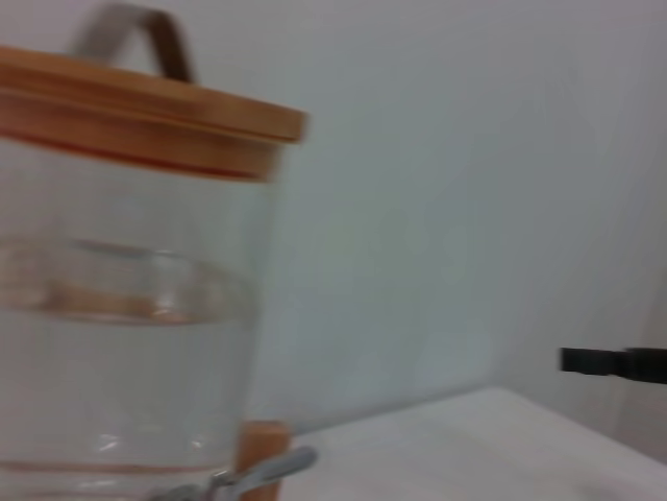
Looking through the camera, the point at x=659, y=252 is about 106.8 cm away.
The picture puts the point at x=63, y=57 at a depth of 22.7 cm.
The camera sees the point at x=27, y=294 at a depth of 25.5 cm.
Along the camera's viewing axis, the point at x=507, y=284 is 80.9 cm out.
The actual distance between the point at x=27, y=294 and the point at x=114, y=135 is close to 7.7 cm.
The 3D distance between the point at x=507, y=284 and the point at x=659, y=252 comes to 41.8 cm.
